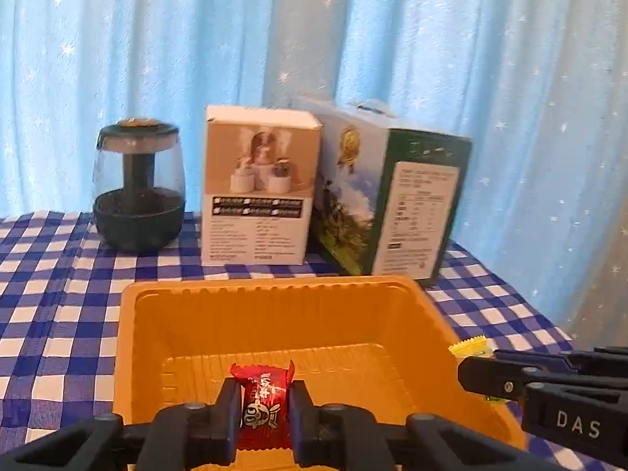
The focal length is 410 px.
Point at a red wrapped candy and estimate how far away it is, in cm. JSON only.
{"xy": [264, 405], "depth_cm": 13.5}
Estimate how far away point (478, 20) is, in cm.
54.2
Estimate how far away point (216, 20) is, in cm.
64.7
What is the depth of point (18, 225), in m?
0.562
